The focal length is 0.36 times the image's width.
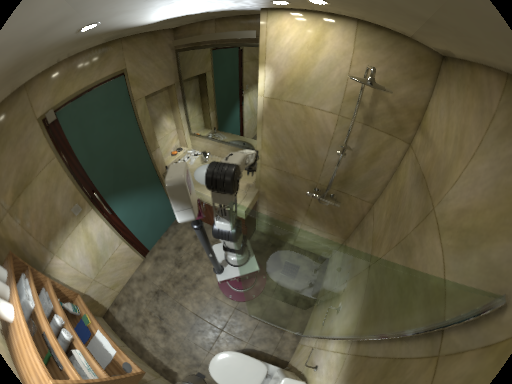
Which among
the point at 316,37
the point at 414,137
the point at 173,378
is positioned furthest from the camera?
the point at 173,378

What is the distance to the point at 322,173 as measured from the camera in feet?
4.413

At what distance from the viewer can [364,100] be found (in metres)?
0.841

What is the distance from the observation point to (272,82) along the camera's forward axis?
1032mm

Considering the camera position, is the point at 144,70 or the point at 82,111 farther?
the point at 144,70

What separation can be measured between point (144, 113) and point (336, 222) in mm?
2129

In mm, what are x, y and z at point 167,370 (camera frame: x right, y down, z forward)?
(-945, 1906, 1103)

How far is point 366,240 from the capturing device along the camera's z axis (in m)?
1.172

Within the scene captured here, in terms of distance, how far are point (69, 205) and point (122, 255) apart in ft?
3.082

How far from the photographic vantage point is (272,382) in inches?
32.82

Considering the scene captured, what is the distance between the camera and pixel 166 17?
0.647 metres

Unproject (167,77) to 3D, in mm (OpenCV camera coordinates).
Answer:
(-898, -1162, 1445)

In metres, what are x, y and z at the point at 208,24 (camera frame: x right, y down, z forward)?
(-0.407, -1.434, 1.055)

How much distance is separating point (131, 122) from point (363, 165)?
1961 mm

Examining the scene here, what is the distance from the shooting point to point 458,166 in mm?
370

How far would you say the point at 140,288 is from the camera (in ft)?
5.682

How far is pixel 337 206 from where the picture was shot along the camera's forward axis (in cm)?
138.4

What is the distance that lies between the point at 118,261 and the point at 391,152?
2.777 m

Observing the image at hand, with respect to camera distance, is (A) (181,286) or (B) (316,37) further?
(A) (181,286)

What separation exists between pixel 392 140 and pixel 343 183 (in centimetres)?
52.0

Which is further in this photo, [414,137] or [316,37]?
[414,137]

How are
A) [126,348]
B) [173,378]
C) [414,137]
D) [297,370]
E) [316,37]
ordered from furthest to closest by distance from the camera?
[126,348] > [173,378] > [297,370] > [414,137] > [316,37]

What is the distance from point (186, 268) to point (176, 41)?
97.14 inches
